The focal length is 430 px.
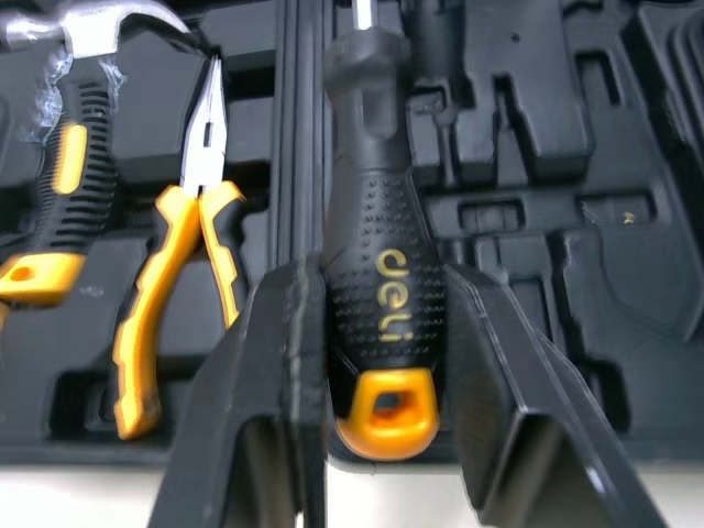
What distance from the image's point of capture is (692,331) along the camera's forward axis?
142mm

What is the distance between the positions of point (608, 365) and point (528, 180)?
2.90 inches

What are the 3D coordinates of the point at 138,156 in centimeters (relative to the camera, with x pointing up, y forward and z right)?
(4.7, 18.5, -9.2)

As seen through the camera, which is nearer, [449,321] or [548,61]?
[449,321]

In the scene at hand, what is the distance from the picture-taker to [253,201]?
0.589ft

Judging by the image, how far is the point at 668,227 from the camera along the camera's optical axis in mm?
156

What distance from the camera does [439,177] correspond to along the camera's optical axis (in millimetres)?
169

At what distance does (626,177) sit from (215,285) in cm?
16.5

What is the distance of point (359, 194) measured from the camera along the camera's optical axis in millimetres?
86

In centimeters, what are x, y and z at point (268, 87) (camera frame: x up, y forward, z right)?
(8.2, 19.8, -3.8)

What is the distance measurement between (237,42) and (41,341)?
0.151 meters

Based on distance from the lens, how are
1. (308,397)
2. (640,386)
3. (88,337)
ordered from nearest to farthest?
1. (308,397)
2. (640,386)
3. (88,337)

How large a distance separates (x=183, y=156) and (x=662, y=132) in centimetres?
19.3

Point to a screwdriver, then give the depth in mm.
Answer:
(380, 275), 78 mm

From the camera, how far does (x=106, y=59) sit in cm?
20.3

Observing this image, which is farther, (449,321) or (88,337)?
(88,337)

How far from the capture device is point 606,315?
0.142m

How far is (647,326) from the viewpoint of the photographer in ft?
0.468
